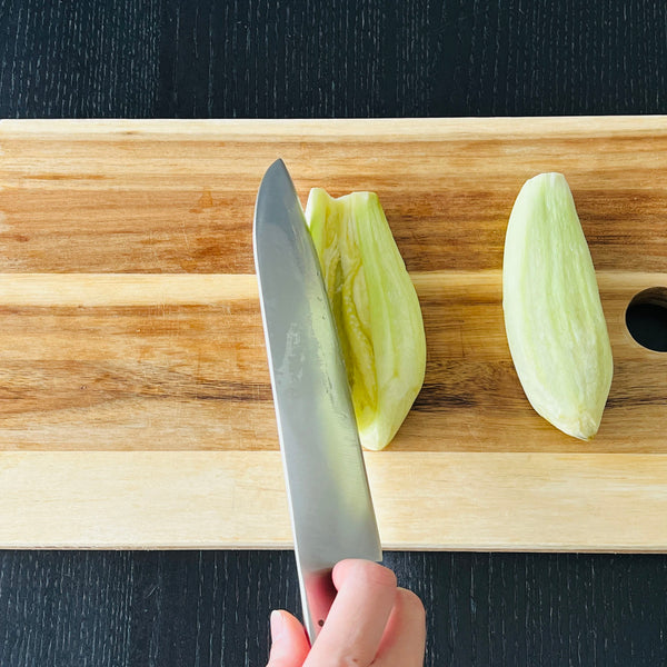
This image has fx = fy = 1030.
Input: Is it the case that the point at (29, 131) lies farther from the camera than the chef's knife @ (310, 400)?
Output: yes
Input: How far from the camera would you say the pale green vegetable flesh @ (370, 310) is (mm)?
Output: That's 534 mm.
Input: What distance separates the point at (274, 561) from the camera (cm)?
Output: It's 56 cm away.
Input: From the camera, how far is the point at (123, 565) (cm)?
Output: I'd estimate 56 cm.
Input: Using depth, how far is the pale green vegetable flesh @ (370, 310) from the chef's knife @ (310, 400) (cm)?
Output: 7 cm or so.
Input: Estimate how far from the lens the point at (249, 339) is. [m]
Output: Its depth is about 0.56 m.
